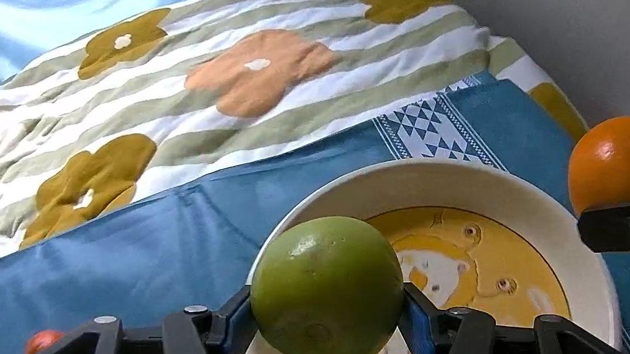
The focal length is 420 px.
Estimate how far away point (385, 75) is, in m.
0.700
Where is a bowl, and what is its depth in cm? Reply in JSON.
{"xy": [453, 176], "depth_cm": 25.5}
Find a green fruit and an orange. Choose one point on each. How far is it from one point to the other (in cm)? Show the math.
Green fruit: at (326, 293), depth ≈ 11.6 cm
Orange: at (625, 162), depth ≈ 12.4 cm
Difference in the image plane ≈ 11.7 cm
Depth difference = 12.4 − 11.6 = 0.8 cm
Straight-line distance = √(difference in the image plane² + depth difference²) = √(11.7² + 0.8²) = 11.7 cm
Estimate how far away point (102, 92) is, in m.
0.802
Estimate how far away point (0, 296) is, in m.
0.260
